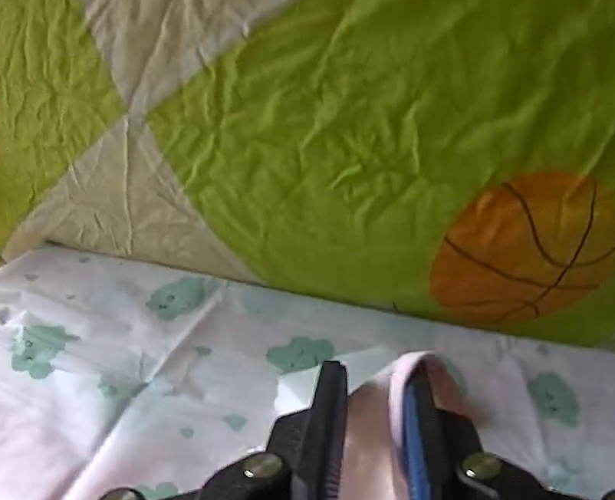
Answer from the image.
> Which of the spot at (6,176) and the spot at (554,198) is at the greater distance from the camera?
The spot at (6,176).
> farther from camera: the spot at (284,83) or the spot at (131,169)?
The spot at (131,169).
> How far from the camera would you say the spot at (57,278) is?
37.2cm.
